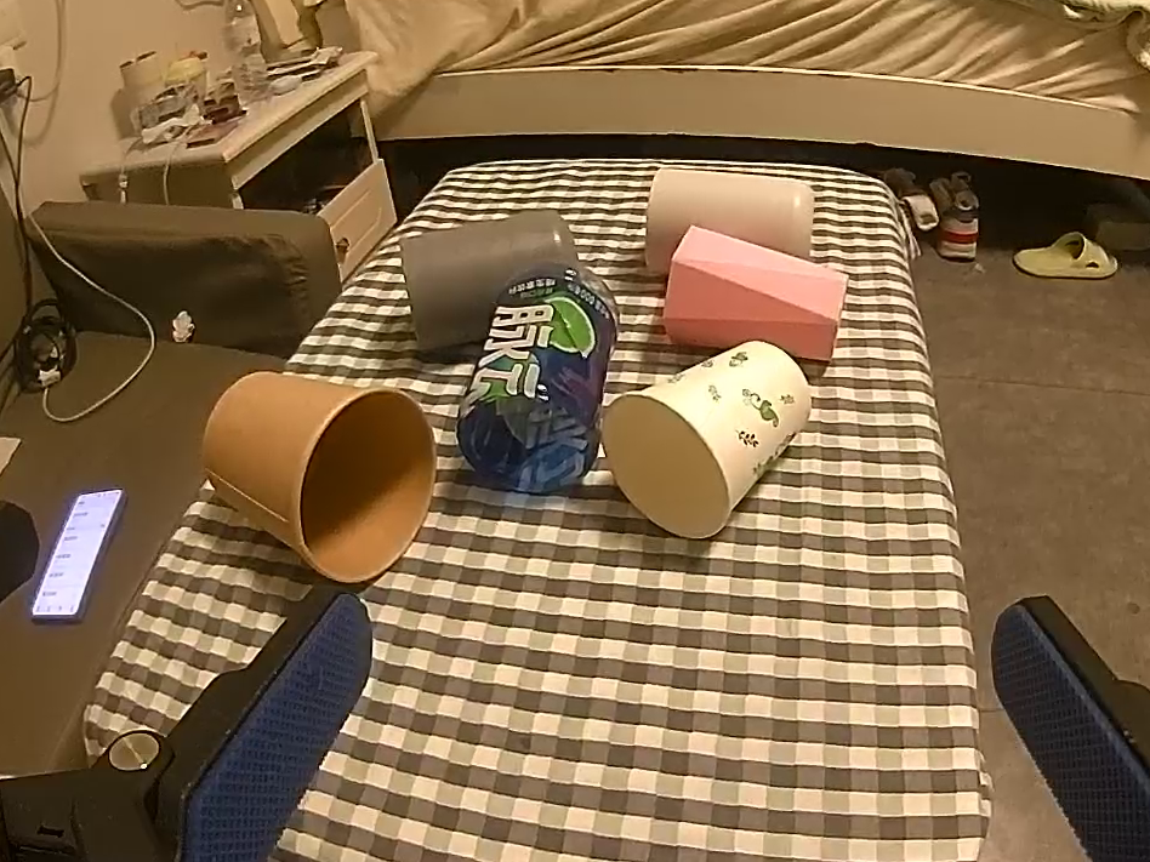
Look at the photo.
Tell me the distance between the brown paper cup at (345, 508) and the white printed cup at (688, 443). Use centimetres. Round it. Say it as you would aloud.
Eighteen centimetres.

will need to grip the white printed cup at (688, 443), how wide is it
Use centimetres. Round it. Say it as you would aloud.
Six centimetres.

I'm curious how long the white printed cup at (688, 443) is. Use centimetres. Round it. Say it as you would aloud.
Ten centimetres.

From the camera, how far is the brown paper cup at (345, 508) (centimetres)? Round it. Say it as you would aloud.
Thirty-five centimetres.

